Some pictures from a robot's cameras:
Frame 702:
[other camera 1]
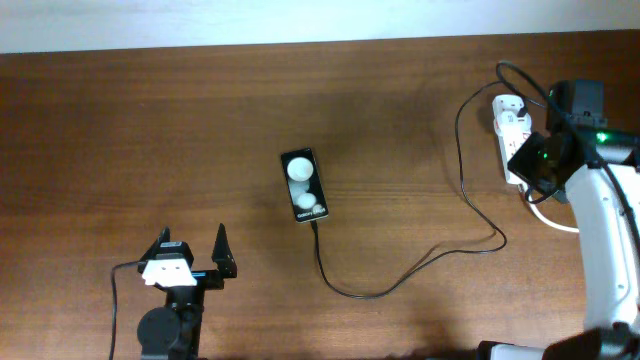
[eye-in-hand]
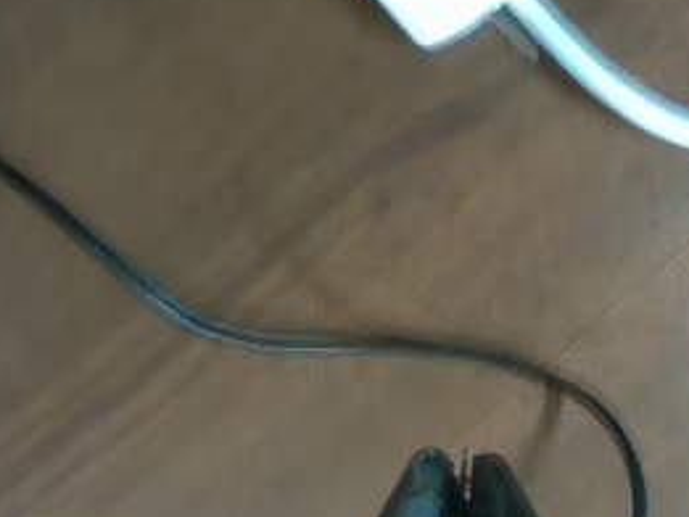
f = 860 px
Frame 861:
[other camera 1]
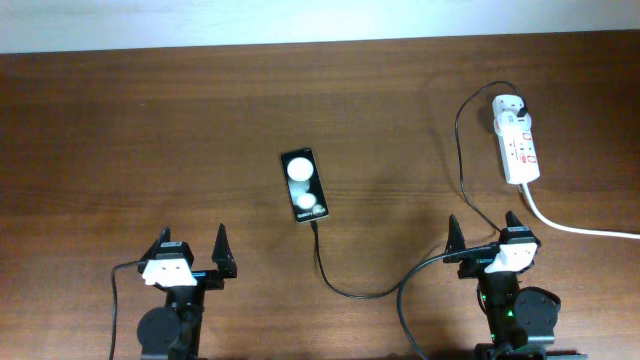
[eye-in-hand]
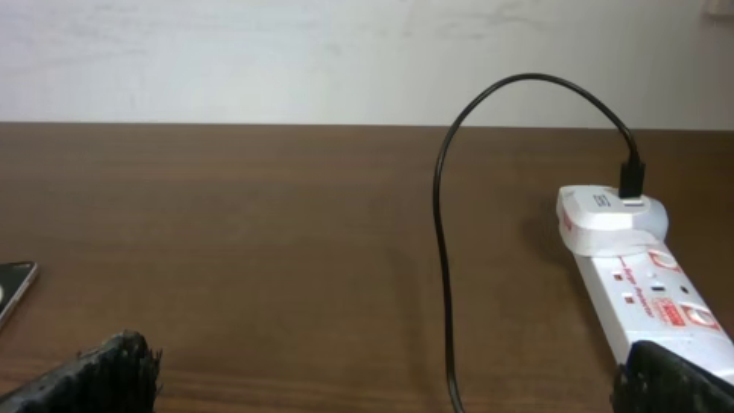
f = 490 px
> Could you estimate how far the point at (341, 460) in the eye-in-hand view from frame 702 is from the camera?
30 cm.
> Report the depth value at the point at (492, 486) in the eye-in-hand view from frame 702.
8 cm.
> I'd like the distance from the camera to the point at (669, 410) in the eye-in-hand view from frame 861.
8 cm.
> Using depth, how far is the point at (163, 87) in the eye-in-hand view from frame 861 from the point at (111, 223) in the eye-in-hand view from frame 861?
24 cm.
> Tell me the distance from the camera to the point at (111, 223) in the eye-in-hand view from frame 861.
46 cm.
